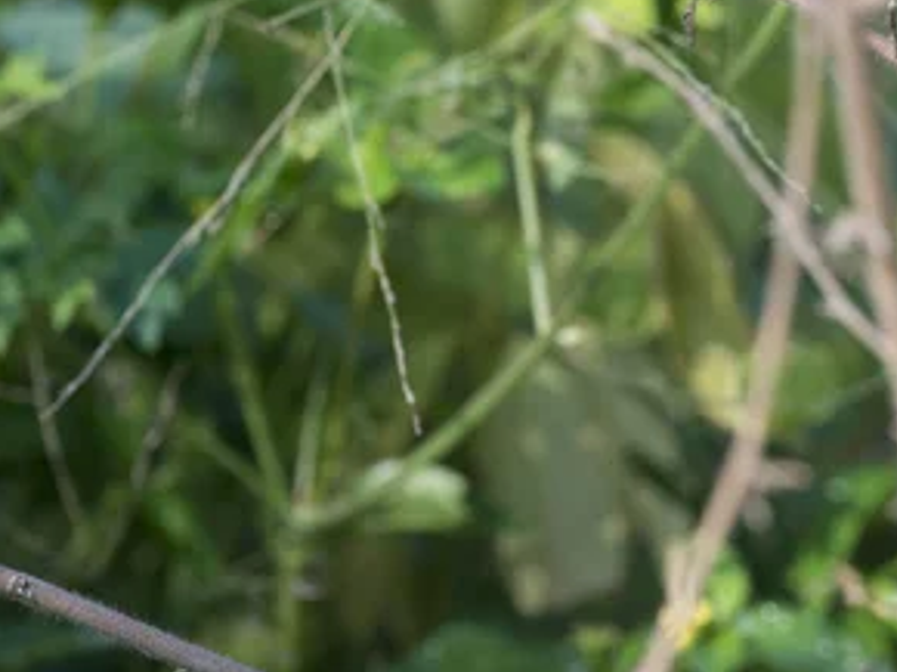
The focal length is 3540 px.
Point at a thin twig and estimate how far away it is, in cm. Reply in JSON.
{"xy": [375, 236], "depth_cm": 68.8}
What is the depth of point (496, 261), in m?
0.877
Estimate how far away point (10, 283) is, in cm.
77.4
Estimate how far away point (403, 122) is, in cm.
79.2
